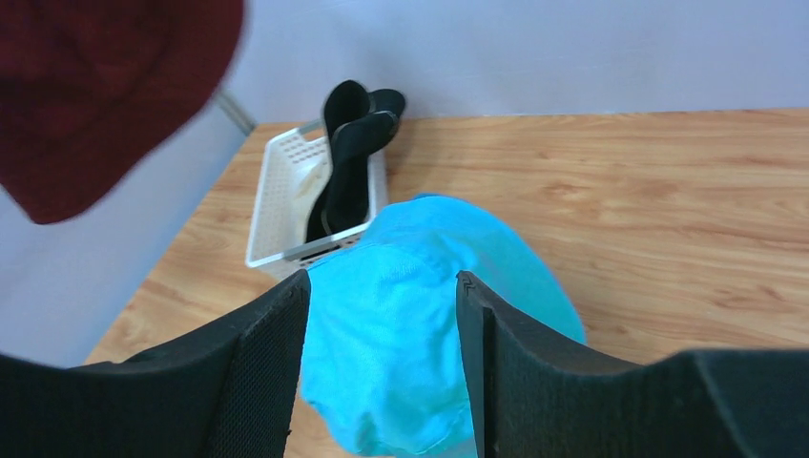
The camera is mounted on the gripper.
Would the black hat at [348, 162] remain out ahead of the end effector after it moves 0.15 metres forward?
Yes

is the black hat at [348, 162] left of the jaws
Yes

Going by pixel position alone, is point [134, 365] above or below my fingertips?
Below

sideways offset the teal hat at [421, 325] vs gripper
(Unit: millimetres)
18 millimetres to the right

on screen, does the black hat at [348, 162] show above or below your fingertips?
Above

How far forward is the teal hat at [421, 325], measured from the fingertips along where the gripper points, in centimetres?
3.2 centimetres

